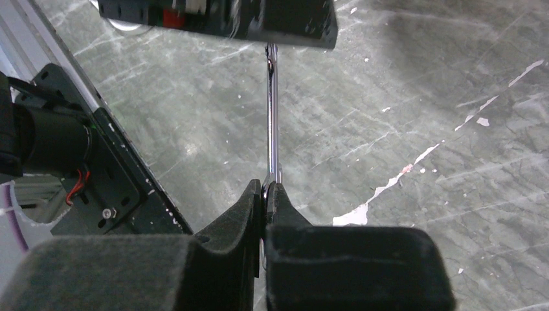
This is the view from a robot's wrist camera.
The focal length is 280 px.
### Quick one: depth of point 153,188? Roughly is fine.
28cm

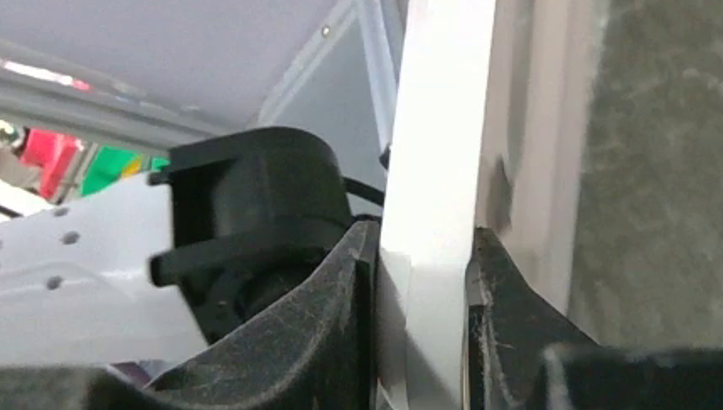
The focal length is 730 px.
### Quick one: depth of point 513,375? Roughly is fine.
7cm

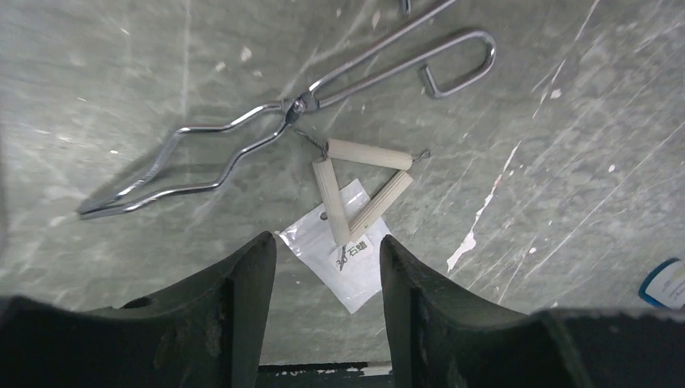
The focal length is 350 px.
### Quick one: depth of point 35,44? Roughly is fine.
14cm

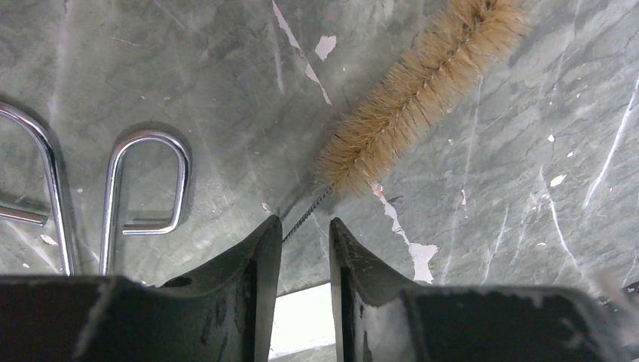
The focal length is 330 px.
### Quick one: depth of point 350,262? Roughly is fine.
9cm

